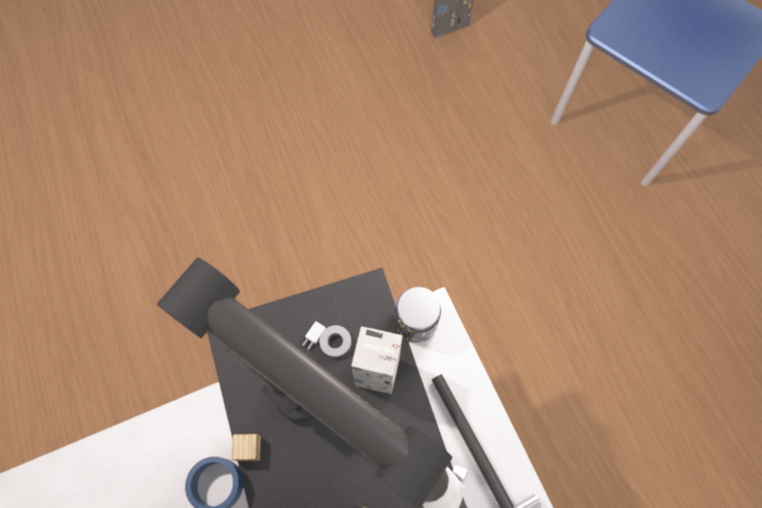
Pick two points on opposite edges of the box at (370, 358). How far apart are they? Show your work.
Physical size: about 7.4 cm
Endpoints: (354, 355), (397, 365)
Size in the image = sqrt((397 - 354)^2 + (365 - 355)^2) = 44 px
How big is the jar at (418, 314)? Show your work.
Physical size: about 8.5 cm
Endpoints: (394, 313), (439, 316)
Size in the image = sqrt((439 - 394)^2 + (316 - 313)^2) = 45 px
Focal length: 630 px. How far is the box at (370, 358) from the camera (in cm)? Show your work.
Distance = focal length * physical size / size in the image = 630 * 7.4 / 44 = 106.0 cm
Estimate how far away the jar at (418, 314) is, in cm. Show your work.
Distance = focal length * physical size / size in the image = 630 * 8.5 / 45 = 119.0 cm
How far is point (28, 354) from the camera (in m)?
1.97
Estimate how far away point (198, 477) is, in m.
1.19
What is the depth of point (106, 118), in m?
2.28
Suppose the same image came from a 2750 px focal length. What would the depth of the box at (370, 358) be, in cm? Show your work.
Distance = focal length * physical size / size in the image = 2750 * 7.4 / 44 = 462.5 cm
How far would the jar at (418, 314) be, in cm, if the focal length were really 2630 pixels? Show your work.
Distance = focal length * physical size / size in the image = 2630 * 8.5 / 45 = 496.8 cm
